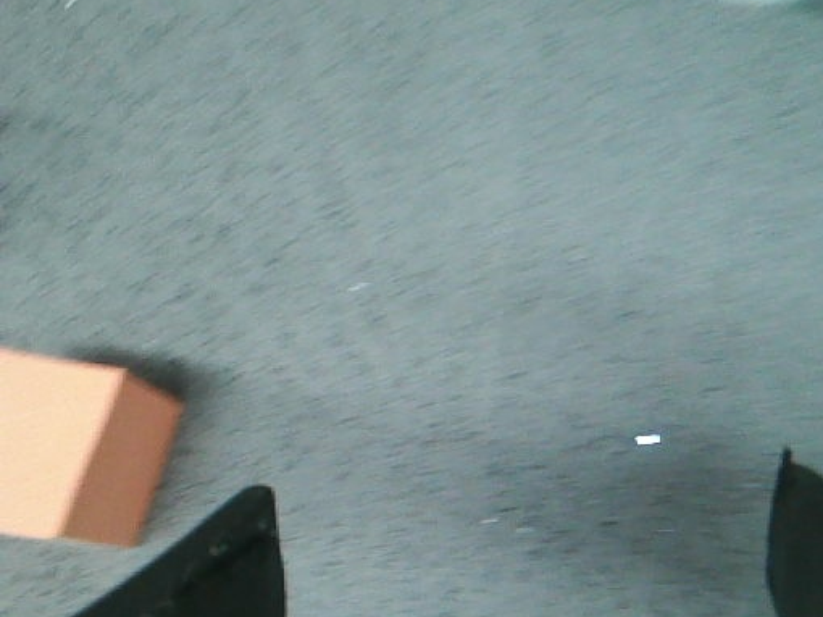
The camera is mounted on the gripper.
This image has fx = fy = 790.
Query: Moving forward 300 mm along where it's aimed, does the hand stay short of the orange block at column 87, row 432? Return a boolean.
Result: false
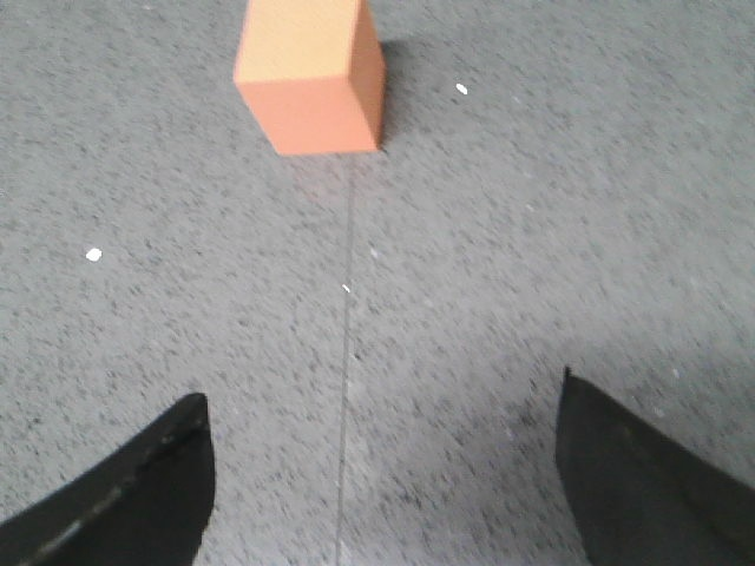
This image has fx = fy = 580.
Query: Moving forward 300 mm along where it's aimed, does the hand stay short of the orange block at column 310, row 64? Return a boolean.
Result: false
